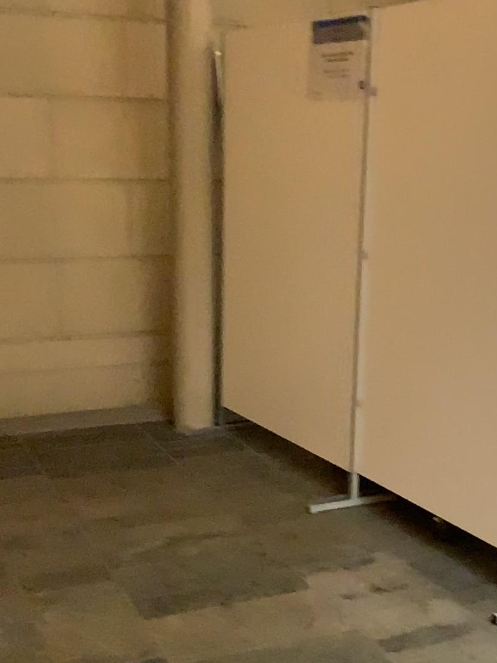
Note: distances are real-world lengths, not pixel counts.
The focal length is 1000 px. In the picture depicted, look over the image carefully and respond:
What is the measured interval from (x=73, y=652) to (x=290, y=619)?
27.1 inches

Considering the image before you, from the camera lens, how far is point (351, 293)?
13.2 ft

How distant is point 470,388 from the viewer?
3425 millimetres

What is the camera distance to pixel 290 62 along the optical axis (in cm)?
435

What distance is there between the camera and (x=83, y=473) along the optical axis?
14.8 feet

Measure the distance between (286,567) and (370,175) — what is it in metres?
1.51

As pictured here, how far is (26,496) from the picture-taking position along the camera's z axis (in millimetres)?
4201

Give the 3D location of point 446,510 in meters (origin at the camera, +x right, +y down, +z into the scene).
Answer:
(0.72, 0.65, 3.59)

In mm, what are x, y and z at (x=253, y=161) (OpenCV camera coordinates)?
(24, -771, 4668)

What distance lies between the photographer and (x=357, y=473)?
4.14m

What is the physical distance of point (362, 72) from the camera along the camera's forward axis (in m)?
3.87

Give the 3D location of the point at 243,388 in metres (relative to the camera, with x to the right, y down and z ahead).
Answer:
(-0.02, 0.28, 4.92)

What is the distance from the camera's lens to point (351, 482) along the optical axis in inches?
169

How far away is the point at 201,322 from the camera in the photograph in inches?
195
